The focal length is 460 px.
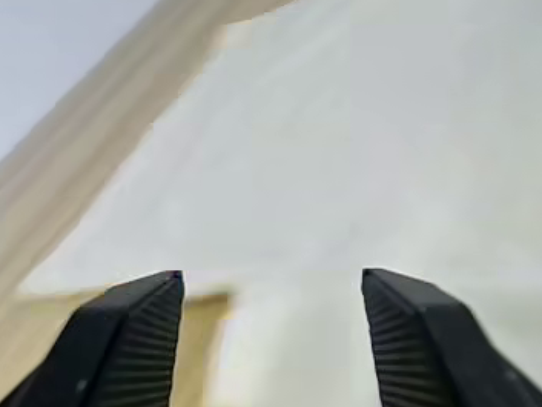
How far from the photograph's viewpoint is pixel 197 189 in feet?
0.96

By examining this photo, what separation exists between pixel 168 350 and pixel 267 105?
0.25 m

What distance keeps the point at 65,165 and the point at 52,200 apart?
0.206 feet

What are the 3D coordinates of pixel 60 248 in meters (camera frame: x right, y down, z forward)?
(-0.153, 0.033, 0.333)

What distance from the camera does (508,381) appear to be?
60mm

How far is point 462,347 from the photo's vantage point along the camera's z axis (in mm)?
65

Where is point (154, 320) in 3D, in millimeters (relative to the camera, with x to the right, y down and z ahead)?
(-20, 21, 80)

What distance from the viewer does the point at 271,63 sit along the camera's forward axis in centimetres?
36.1

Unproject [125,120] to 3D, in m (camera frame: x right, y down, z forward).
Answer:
(-0.141, -0.080, 0.450)

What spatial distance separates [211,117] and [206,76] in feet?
0.26

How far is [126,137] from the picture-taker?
41.5 centimetres

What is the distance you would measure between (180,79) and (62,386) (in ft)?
1.36

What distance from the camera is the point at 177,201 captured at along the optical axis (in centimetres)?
29.6

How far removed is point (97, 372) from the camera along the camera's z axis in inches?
2.37

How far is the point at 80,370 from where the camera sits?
0.06m

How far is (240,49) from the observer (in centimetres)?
41.0
